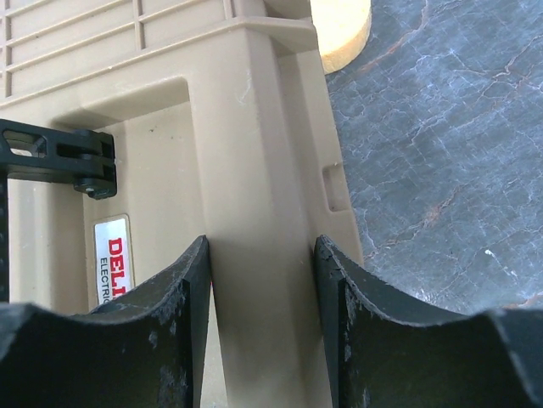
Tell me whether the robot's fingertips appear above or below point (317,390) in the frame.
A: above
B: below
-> A: above
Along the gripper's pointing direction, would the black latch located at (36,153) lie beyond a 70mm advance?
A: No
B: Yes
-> A: No
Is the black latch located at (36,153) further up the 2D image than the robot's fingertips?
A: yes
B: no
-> A: yes
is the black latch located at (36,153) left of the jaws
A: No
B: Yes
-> B: Yes
